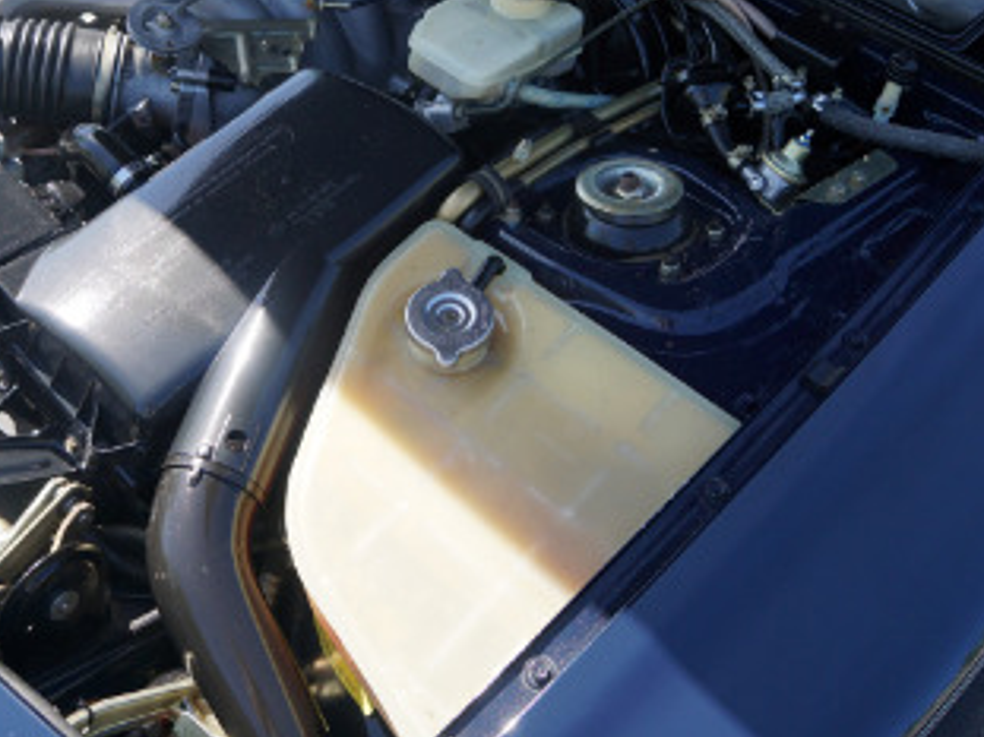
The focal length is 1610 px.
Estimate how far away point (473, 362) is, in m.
1.067
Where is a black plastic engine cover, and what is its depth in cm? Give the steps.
Position in the image: (219, 245)
Opposite edges: (36, 371), (409, 112)
Span in the image = sqrt((409 - 36)^2 + (371 - 112)^2) = 454 px
Actual span ≈ 32.7 cm
Depth = focal length * actual span / span in the image = 1610 * 32.7 / 454 = 116.0 cm
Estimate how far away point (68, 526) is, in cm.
103.0
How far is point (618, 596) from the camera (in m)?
0.900
